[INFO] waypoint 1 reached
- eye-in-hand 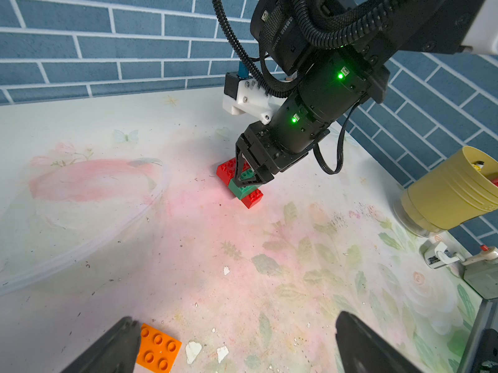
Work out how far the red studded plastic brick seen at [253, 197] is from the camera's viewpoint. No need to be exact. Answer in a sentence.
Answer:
From the viewpoint of this photo, the red studded plastic brick seen at [253, 197] is 35 cm away.
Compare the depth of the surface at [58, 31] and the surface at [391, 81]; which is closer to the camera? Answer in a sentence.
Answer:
Between the surface at [58, 31] and the surface at [391, 81], the one more in the foreground is the surface at [58, 31].
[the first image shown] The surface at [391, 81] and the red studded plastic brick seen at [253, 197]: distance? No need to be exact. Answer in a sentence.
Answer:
Taking depth into account, the surface at [391, 81] and the red studded plastic brick seen at [253, 197] are 51 cm apart.
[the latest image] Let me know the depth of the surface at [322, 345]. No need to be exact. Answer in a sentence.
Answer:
The estimated depth of the surface at [322, 345] from the camera is 28 cm.
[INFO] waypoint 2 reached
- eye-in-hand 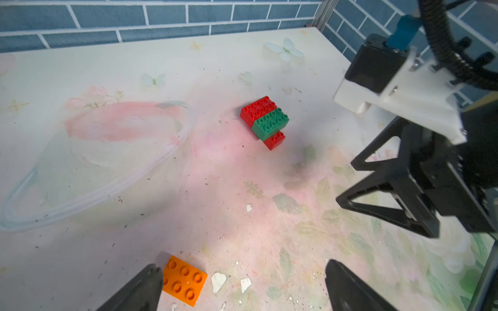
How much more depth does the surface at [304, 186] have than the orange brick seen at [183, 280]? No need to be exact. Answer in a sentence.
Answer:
The distance from the camera to the surface at [304, 186] exceeds that to the orange brick seen at [183, 280] by 11 cm.
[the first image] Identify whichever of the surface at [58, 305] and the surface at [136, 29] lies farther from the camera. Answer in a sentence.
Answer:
Of the surface at [58, 305] and the surface at [136, 29], the one sitting further away is the surface at [136, 29].
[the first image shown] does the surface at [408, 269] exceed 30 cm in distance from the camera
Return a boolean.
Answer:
true
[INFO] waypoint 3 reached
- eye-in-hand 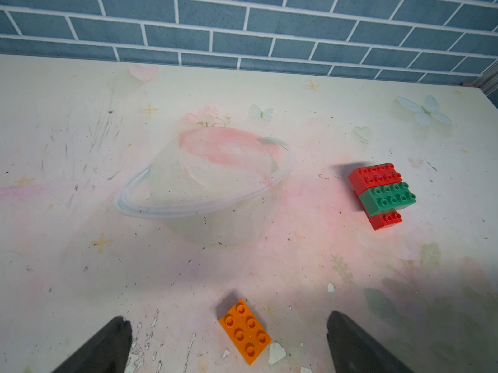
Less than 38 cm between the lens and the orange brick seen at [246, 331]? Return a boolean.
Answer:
true
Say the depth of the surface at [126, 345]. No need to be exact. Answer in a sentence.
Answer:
The surface at [126, 345] has a depth from the camera of 8 cm.
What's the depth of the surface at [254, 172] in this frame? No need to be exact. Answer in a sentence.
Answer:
Along the camera's viewing axis, the surface at [254, 172] is 32 cm out.
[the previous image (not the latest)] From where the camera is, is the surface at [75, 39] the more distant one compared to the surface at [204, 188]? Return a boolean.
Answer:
true
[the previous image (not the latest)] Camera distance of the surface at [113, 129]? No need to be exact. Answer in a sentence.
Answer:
The estimated depth of the surface at [113, 129] from the camera is 27 cm.
